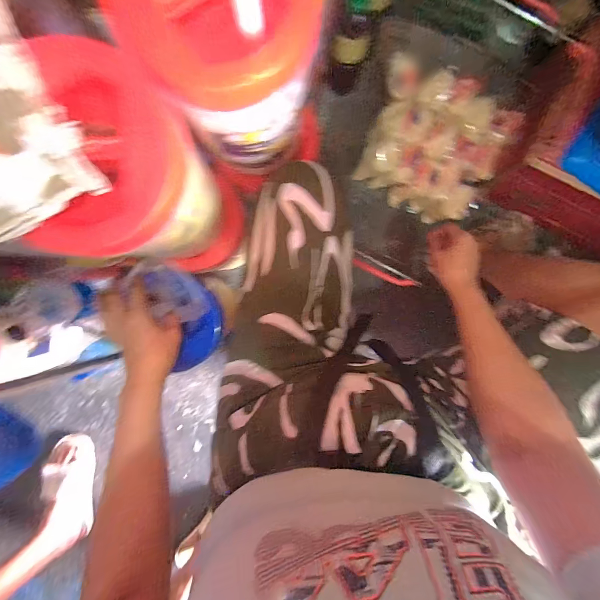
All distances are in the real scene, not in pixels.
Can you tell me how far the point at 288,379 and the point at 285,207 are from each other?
207mm

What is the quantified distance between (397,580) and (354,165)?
0.75 metres

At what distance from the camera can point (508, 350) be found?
0.34 meters

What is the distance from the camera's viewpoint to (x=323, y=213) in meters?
0.38

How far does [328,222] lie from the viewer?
0.39 meters

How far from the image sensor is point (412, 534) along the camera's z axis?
0.580 ft

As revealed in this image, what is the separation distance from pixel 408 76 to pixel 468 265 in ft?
1.50

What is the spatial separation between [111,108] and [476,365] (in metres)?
0.42

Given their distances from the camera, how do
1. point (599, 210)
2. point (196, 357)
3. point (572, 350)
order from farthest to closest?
1. point (599, 210)
2. point (196, 357)
3. point (572, 350)

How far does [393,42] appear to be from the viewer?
58.6cm

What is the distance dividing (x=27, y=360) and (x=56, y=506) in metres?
0.40

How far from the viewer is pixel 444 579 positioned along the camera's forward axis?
15.8cm

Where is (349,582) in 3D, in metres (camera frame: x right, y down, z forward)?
(0.026, 0.147, 0.158)

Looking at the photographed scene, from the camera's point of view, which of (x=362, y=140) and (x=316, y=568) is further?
(x=362, y=140)

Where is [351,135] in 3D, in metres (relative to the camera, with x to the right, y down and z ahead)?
(0.124, -0.393, 0.722)

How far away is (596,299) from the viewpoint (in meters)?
0.52

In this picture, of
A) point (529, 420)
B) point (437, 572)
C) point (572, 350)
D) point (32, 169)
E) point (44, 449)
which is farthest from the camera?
point (44, 449)

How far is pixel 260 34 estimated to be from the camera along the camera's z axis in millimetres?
247

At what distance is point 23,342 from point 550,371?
841mm

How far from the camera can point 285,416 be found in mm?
311

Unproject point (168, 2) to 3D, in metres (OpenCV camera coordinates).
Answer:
(-0.098, -0.225, 0.233)

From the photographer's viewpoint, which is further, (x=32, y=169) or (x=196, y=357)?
(x=196, y=357)
